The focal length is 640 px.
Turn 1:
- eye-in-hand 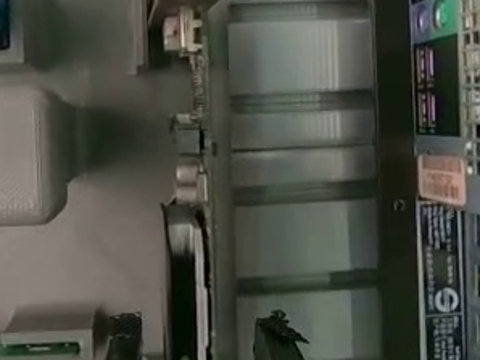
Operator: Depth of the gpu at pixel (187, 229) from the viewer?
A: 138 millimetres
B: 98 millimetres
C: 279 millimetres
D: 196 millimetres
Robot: D
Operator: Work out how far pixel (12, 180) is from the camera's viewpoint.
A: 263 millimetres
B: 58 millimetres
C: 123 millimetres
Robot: C
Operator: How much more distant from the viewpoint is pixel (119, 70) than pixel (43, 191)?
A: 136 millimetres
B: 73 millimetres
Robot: A
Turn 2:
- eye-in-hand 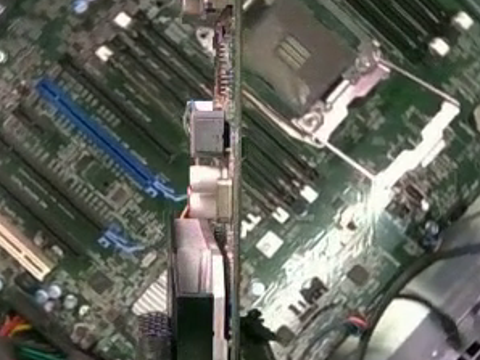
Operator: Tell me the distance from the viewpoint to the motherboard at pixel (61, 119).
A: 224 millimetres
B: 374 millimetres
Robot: B
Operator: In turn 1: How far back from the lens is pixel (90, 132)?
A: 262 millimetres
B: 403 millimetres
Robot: A
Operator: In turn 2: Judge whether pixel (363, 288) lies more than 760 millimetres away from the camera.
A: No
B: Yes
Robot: A
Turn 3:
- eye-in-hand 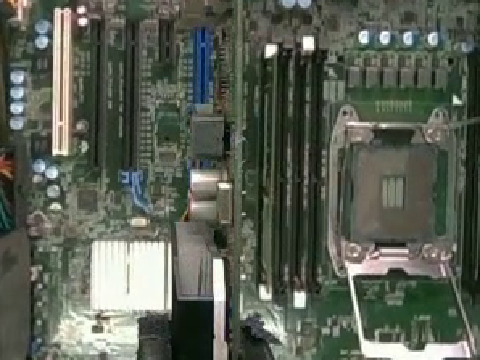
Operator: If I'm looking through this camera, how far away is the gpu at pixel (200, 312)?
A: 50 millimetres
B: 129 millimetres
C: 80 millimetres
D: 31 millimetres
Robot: B
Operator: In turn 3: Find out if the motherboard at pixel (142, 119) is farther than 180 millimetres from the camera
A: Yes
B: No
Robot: A
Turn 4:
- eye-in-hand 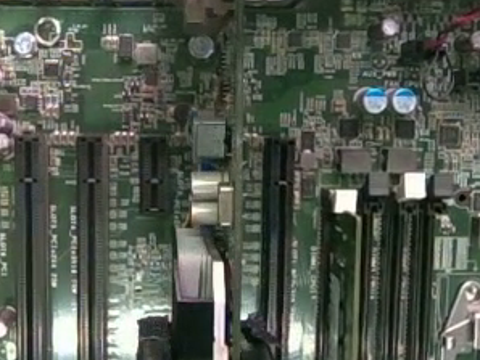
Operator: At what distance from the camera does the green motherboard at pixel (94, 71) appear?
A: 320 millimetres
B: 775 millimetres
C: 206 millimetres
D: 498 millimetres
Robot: C
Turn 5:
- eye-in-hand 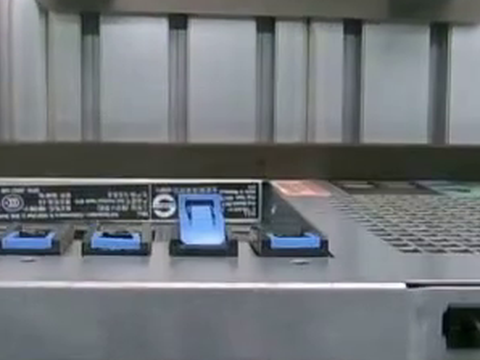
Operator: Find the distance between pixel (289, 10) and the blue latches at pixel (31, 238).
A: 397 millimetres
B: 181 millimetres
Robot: B
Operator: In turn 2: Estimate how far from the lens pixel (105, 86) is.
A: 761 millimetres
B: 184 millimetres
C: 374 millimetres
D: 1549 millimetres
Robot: C
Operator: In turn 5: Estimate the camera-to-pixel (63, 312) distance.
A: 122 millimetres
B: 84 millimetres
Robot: A
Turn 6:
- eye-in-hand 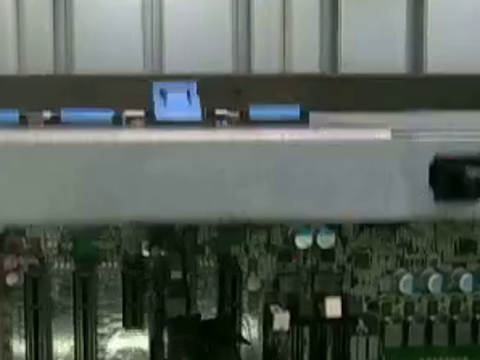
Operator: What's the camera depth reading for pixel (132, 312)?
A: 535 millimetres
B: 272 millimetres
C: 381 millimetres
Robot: B
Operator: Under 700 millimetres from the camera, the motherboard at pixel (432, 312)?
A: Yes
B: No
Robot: A
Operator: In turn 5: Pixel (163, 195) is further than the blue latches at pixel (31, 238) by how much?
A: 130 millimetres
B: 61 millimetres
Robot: A
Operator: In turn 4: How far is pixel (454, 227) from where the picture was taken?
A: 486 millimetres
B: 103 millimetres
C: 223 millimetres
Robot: C
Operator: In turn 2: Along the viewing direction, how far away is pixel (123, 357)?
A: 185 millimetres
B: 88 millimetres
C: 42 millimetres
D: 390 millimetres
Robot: D
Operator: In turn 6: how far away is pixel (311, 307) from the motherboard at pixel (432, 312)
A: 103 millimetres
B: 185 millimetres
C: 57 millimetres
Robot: C
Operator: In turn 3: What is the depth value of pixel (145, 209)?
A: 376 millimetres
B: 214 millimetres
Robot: A
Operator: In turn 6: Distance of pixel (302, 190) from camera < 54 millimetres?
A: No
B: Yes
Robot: A
